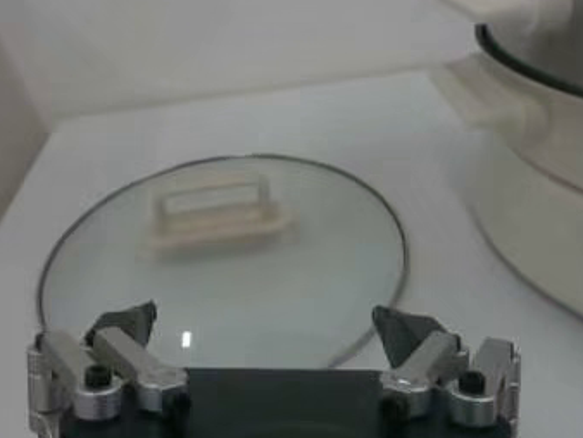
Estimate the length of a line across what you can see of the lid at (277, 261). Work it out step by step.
True size ≈ 27.8 cm
Opposite edges: (49, 258), (406, 263)
Apparent size = √((406 - 49)² + (263 - 258)²) = 357 px
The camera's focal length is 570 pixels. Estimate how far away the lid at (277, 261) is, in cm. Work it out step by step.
Depth = focal length · true size / apparent size = 570 · 27.8 / 357 = 44.4 cm
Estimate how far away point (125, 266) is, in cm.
44.0
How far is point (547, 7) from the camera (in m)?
0.265
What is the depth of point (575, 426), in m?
0.290
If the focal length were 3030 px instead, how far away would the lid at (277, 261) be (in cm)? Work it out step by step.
Depth = focal length · true size / apparent size = 3030 · 27.8 / 357 = 235.9 cm
